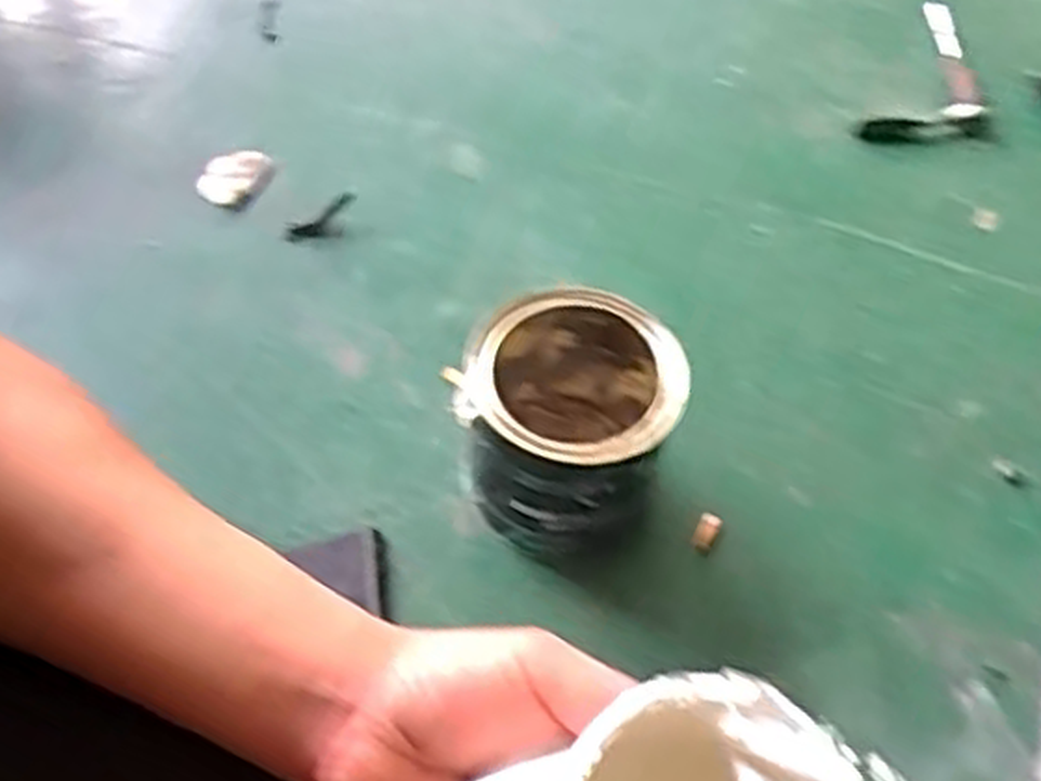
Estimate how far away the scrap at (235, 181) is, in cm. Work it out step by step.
Edges: (195, 181), (270, 180)
Physical size ≈ 7.8 cm
Size in pixels = √((270 − 195)² + (181 − 180)²) = 75 px
Focal length ≈ 1080 px
Distance = focal length × physical size / size in pixels = 1080 × 7.8 / 75 = 112.3 cm
